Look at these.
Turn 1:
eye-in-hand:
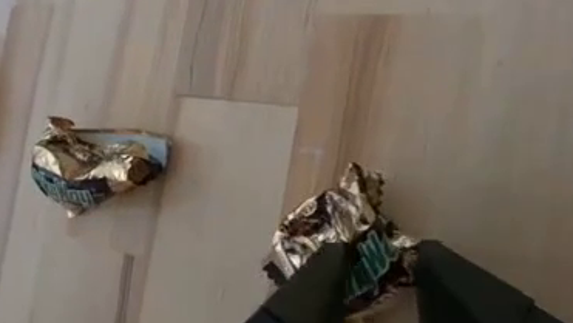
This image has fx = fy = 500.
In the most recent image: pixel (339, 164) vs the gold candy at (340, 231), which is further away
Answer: Pixel (339, 164)
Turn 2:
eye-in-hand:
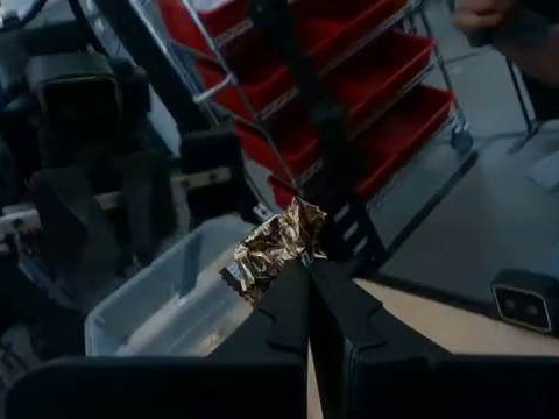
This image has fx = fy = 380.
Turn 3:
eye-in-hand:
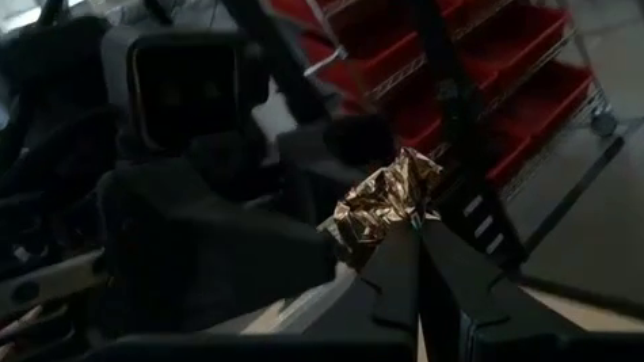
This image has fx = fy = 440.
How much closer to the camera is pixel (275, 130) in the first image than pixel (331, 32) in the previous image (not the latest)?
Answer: 63.9 inches
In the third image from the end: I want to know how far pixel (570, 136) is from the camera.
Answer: Roughly 4.0 inches
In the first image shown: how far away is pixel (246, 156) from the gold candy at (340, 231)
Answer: Roughly 1.9 inches
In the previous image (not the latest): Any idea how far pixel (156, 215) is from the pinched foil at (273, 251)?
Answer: Roughly 4.7 inches
